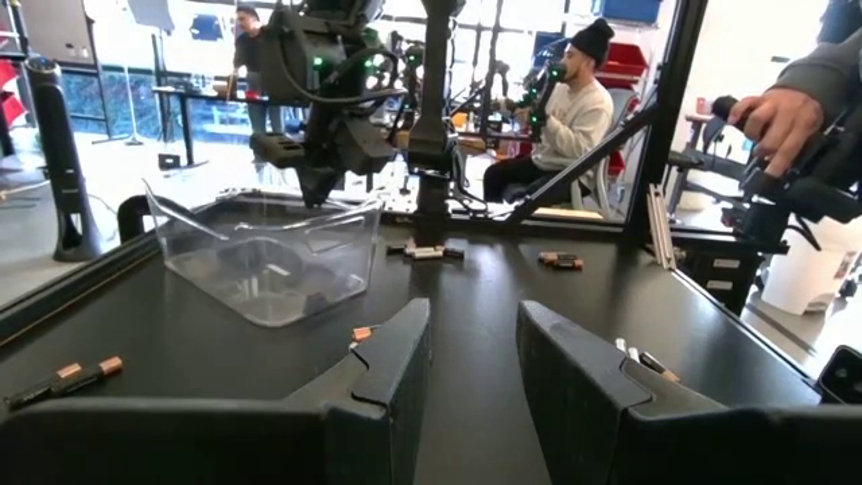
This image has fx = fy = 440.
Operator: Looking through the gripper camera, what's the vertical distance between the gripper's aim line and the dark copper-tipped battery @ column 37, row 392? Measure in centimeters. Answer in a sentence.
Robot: Looking through the wrist camera, the vertical separation between the gripper's forward line and the dark copper-tipped battery @ column 37, row 392 is 15.9 cm down.
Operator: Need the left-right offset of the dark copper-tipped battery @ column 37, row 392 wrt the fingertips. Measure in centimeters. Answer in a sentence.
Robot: The arm's lateral step to align the jaws with the dark copper-tipped battery @ column 37, row 392 is 31.1 cm left.
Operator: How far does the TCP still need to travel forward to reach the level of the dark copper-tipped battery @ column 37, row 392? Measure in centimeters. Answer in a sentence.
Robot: Along the tool axis, the dark copper-tipped battery @ column 37, row 392 sits beyond the tool tip by 17.1 cm.
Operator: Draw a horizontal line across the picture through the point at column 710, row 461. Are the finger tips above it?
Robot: Yes.
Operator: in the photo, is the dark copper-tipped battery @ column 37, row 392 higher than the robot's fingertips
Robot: No.
